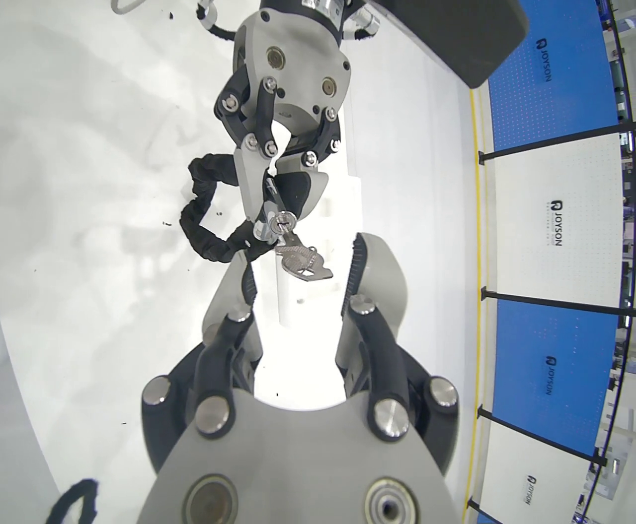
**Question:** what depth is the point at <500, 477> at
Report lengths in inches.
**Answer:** Approximately 102.9in.

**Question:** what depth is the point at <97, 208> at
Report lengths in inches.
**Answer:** Approximately 12.2in.

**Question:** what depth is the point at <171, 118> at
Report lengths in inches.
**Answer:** Approximately 13.9in.

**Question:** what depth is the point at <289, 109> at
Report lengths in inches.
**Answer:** Approximately 6.0in.

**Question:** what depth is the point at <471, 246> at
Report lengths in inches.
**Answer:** Approximately 96.8in.

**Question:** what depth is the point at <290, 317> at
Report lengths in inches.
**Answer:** Approximately 17.9in.

